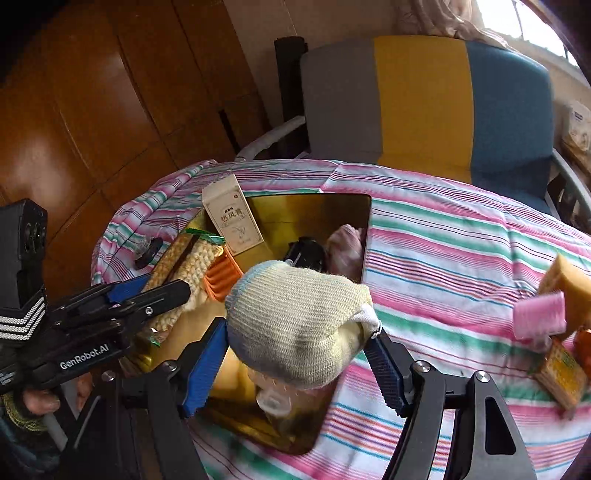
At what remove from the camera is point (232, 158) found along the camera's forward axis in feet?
4.018

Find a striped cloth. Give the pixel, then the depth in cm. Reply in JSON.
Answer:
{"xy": [461, 240], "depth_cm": 23.7}

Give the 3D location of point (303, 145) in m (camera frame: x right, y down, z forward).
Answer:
(0.045, -0.610, 1.107)

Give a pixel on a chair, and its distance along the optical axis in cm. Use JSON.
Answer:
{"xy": [424, 100], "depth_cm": 56.8}

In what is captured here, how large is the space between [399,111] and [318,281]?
88.1cm

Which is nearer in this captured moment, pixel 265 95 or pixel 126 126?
pixel 126 126

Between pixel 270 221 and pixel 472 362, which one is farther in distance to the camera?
pixel 270 221

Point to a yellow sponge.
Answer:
(567,284)

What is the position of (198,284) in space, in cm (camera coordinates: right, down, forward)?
(-9.5, 2.5, 20.9)

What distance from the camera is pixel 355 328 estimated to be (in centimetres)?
9.6

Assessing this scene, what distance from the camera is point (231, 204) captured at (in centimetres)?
26.9

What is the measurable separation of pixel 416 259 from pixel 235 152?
1.280m

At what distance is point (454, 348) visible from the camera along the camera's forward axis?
0.162 meters

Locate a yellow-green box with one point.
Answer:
(561, 373)

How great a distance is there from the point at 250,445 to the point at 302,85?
118.3 cm

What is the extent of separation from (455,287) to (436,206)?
141mm

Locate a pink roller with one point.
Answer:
(539,314)

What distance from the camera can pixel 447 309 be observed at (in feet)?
0.623

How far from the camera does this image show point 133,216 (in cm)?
52.8

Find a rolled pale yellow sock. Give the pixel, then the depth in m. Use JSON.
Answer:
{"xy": [295, 321], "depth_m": 0.092}

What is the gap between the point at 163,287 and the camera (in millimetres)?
143

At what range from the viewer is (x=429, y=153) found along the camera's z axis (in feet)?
2.251

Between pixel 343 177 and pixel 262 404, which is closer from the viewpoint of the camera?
pixel 262 404
